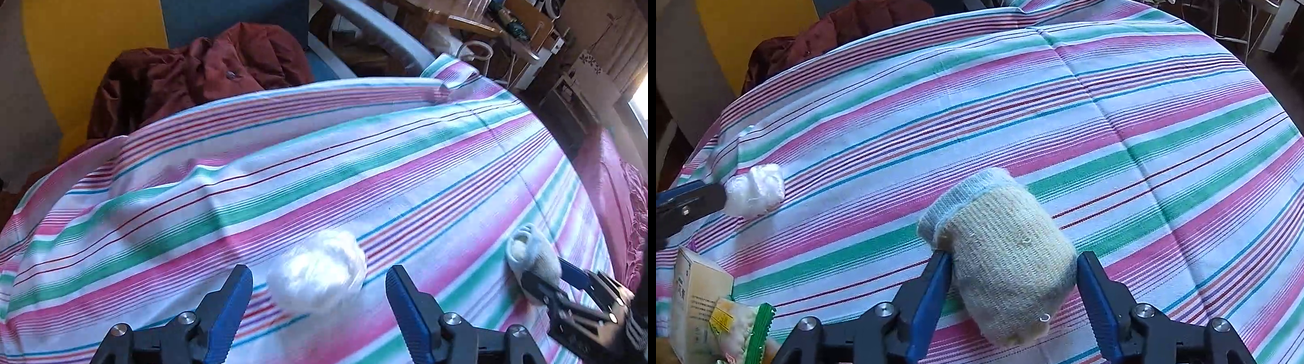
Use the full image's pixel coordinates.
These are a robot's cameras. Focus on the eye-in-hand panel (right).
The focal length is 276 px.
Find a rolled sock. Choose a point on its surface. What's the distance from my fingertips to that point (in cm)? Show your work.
Where the fingertips would meet: at (1014, 259), depth ≈ 12.9 cm
Rolled sock: at (1010, 260), depth ≈ 10.5 cm
Ahead = object depth − fingertip depth = 10.5 − 12.9 = -2.4 cm
Right of the fingertips ≈ -0.2 cm
Down from the fingertips ≈ -0.7 cm
Distance = √(ahead² + right² + down²) = √((-2.4)² + (-0.2)² + (-0.7)²) = 2.5 cm
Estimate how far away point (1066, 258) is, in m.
0.109
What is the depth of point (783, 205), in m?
0.158
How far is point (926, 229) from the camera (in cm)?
12.7
